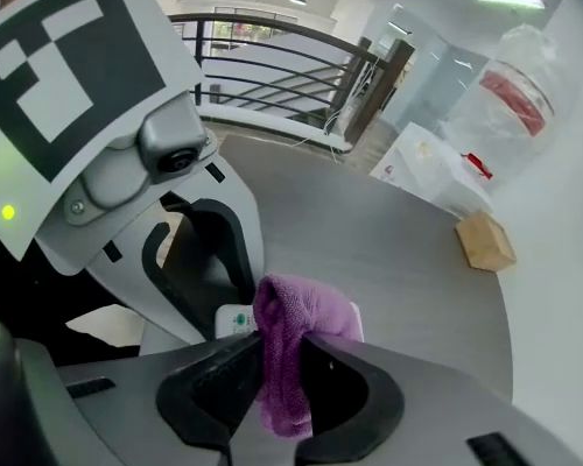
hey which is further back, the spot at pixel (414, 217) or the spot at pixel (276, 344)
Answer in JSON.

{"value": "spot at pixel (414, 217)"}

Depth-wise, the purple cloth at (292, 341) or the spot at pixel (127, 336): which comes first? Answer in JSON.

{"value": "purple cloth at (292, 341)"}

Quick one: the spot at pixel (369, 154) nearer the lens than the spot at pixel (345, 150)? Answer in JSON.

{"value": false}

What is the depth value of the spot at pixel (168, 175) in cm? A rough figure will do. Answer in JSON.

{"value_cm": 7}

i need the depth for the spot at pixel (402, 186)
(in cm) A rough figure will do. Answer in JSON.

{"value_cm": 49}

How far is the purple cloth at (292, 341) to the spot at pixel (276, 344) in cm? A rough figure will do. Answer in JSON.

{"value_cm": 1}

